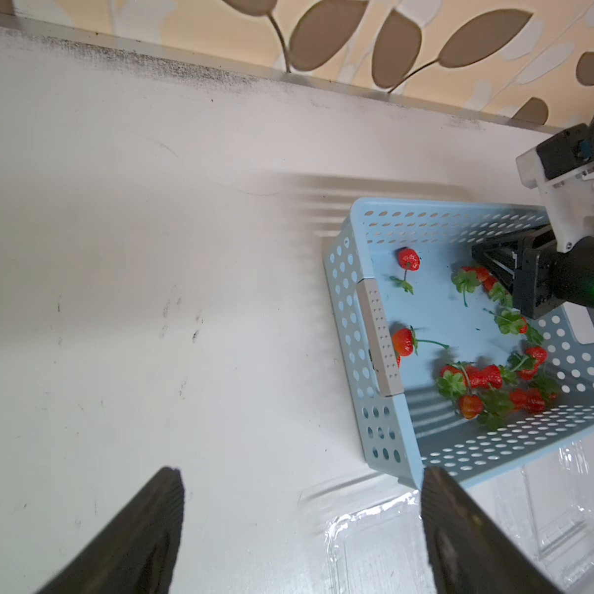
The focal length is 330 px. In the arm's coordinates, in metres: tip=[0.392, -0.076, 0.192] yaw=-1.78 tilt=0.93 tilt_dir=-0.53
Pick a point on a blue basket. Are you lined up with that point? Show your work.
Blue basket: at (401, 225)
Spot straight below the gripper: (211, 459)
Gap right in the picture ≈ 0.153 m
Gap up in the picture ≈ 0.192 m
Picture right, in the arm's axes = (cos(yaw), sin(yaw)) = (cos(-1.78), sin(-1.78)) = (-0.208, -0.978)
Picture up, in the arm's axes = (-sin(yaw), cos(yaw)) = (0.978, -0.208)
Move = gap right * picture right + gap up * picture up = 0.153 * (-0.208, -0.978) + 0.192 * (0.978, -0.208) = (0.156, -0.190) m
Target = tip + move = (0.392, -0.076) + (0.156, -0.190) = (0.548, -0.266) m
Length of the move = sqrt(0.156^2 + (-0.190)^2) = 0.246 m
Lined up (within 0.02 m)? 0.246 >= 0.02, so no
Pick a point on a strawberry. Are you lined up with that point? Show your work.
Strawberry: at (470, 405)
Spot straight below the gripper: (211, 459)
Gap right in the picture ≈ 0.247 m
Gap up in the picture ≈ 0.041 m
Picture right, in the arm's axes = (cos(yaw), sin(yaw)) = (cos(-1.78), sin(-1.78)) = (-0.208, -0.978)
Picture up, in the arm's axes = (-sin(yaw), cos(yaw)) = (0.978, -0.208)
Move = gap right * picture right + gap up * picture up = 0.247 * (-0.208, -0.978) + 0.041 * (0.978, -0.208) = (-0.011, -0.250) m
Target = tip + move = (0.392, -0.076) + (-0.011, -0.250) = (0.381, -0.326) m
Length of the move = sqrt((-0.011)^2 + (-0.250)^2) = 0.250 m
Lined up (within 0.02 m)? 0.250 >= 0.02, so no
